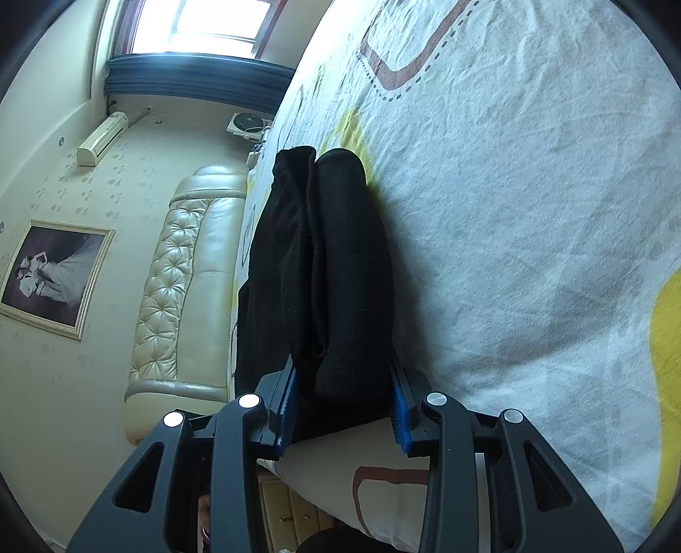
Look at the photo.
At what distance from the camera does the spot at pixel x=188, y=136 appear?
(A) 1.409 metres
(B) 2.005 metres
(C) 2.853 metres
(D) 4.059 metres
B

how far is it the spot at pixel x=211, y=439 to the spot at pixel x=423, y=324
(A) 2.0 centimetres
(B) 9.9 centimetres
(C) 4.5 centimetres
B

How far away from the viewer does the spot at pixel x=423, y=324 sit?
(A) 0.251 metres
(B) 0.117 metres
B

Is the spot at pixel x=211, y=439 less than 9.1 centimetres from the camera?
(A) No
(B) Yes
B

